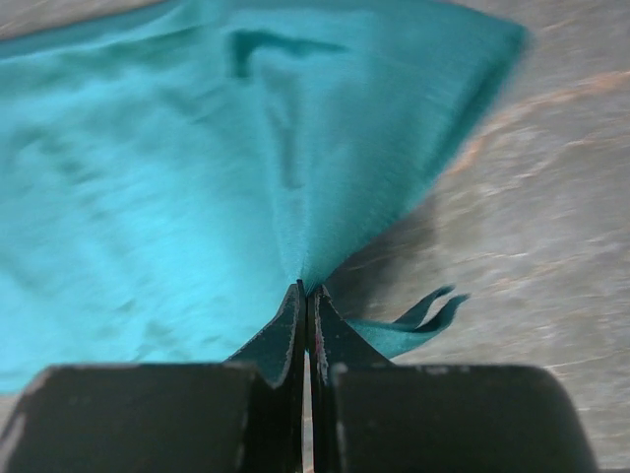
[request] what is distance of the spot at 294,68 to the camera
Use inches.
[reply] around 8.4 in
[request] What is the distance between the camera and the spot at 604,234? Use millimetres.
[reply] around 247 mm
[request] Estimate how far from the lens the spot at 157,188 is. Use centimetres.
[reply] around 24.3 cm
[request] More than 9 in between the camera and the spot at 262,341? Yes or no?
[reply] no
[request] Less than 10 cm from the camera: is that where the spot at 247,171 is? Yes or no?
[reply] no
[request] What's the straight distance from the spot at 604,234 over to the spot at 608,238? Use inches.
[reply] around 0.2 in
